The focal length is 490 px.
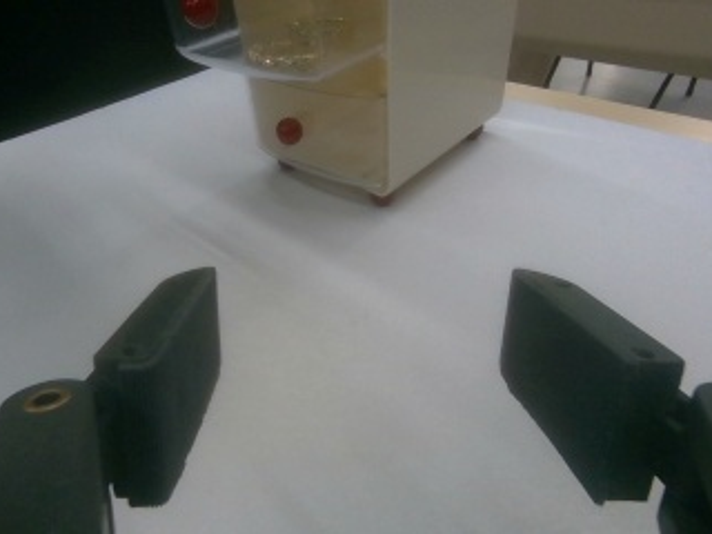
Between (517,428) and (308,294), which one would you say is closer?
(517,428)

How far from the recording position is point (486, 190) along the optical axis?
345 millimetres

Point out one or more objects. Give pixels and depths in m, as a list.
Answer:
- small red knob (288,132): 0.306 m

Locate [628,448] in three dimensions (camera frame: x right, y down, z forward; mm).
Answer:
(37, 25, 69)

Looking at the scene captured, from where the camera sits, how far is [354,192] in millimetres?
349

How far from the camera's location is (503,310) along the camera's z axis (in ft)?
0.839

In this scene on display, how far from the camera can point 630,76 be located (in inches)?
87.31

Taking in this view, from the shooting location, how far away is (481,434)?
20.1 cm

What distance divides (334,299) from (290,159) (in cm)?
12.7

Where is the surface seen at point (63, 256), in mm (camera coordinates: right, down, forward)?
(-193, -7, 303)

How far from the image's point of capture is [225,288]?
276mm

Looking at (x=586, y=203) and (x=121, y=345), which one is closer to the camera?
(x=121, y=345)

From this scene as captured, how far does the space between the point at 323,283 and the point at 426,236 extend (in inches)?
2.93

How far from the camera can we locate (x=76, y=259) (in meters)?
0.302

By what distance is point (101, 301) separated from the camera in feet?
0.886

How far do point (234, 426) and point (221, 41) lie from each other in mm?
189
